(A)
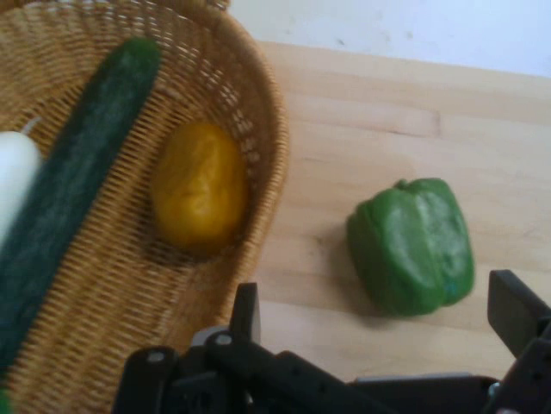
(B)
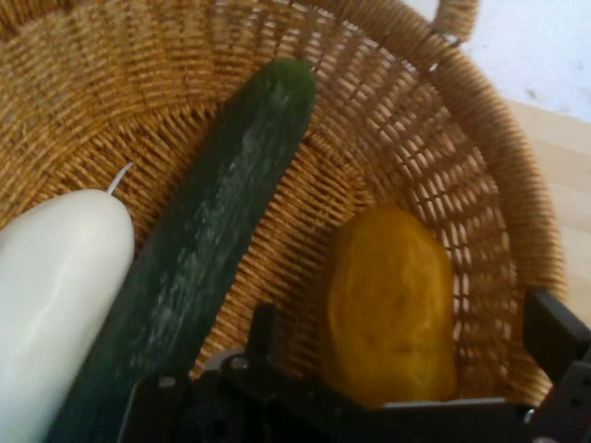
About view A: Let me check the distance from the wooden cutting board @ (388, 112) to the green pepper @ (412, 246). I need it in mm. They're about 140mm apart.
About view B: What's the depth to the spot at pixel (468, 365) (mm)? Roughly 230mm from the viewpoint.
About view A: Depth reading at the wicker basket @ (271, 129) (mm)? 327mm.
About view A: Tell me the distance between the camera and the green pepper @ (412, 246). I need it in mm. The green pepper @ (412, 246) sits about 318mm away.
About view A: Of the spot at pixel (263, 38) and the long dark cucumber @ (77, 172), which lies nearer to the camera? the long dark cucumber @ (77, 172)
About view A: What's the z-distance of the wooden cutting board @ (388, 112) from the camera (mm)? Around 416mm.
